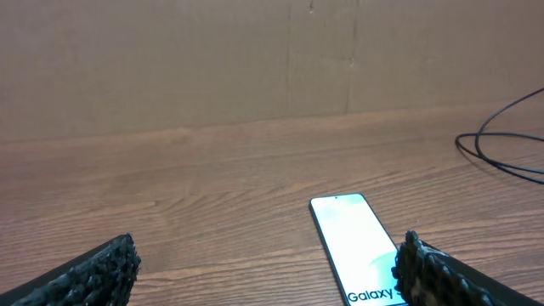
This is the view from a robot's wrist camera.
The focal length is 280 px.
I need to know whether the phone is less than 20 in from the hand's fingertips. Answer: Yes
